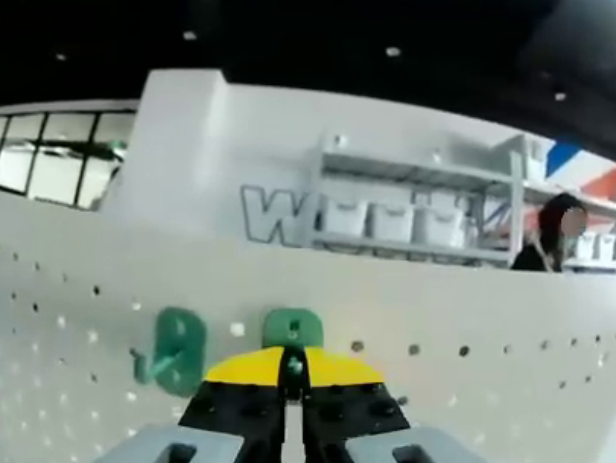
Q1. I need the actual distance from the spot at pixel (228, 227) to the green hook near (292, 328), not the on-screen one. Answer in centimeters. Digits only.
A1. 249.3

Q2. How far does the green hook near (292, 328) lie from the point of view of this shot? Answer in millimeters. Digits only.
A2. 129

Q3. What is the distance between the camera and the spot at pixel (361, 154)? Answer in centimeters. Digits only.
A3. 208.4

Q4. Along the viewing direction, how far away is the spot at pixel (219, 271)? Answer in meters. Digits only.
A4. 0.135

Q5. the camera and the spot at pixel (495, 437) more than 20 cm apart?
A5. no

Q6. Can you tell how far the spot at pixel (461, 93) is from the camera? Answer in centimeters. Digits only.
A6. 239.7

